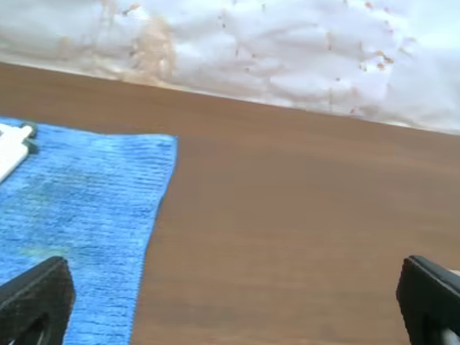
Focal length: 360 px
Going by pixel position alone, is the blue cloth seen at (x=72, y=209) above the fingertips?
Yes.

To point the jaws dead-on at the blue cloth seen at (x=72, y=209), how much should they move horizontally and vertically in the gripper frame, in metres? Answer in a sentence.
The in-plane displacement from the gripper axis to the blue cloth seen at (x=72, y=209) amounts to 0.158 metres left and 0.130 metres down.

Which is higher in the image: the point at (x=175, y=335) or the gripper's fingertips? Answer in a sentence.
In the image, the gripper's fingertips appear higher than the point at (x=175, y=335).

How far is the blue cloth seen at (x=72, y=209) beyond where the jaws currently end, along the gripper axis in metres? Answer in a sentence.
Moving straight along its axis, the tool tip reaches the level of the blue cloth after 0.195 metres.

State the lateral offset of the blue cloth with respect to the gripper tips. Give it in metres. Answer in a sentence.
With respect to the gripper tips, the lateral displacement of the blue cloth is 0.158 metres left.

